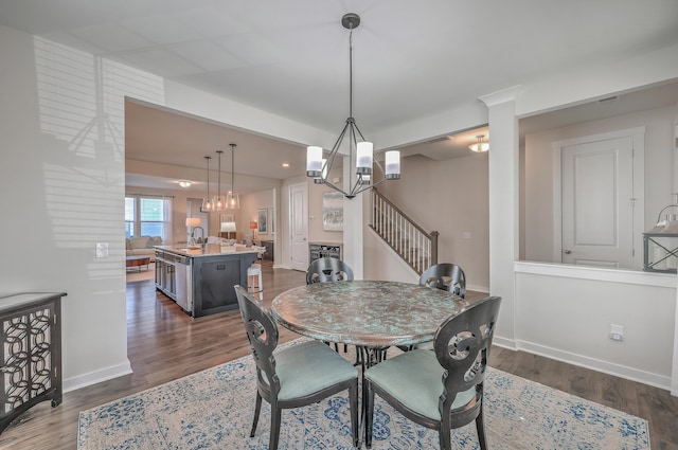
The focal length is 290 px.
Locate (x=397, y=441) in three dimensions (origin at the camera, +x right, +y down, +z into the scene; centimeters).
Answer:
(34, 124, 165)

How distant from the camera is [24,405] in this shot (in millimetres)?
1790

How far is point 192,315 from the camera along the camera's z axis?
155 inches

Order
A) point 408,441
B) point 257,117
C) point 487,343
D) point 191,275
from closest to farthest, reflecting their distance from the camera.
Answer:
1. point 487,343
2. point 408,441
3. point 257,117
4. point 191,275

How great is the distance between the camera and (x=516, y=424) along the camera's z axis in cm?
179

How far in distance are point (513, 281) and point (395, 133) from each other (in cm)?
237

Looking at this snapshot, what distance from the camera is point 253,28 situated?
6.47 feet

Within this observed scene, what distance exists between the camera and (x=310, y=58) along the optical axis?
92.3 inches

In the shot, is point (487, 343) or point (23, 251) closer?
point (487, 343)

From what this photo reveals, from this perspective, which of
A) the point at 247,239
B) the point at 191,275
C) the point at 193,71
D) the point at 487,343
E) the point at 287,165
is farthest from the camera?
the point at 247,239

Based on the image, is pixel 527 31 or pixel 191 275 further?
pixel 191 275

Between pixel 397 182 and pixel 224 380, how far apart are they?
208 inches

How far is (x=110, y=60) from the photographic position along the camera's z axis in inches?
93.4

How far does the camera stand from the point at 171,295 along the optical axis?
4840 millimetres

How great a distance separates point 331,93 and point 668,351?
358cm

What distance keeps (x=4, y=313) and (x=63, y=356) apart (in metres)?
0.70

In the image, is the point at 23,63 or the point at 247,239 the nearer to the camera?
the point at 23,63

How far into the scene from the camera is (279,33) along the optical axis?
2.02m

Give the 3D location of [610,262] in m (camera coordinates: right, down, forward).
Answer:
(3.21, 0.44, 3.40)

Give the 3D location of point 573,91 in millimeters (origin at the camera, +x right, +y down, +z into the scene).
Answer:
(2114, -1202, 2596)

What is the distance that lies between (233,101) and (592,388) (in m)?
4.13

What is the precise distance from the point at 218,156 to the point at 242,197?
6.04m

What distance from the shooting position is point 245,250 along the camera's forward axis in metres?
4.62
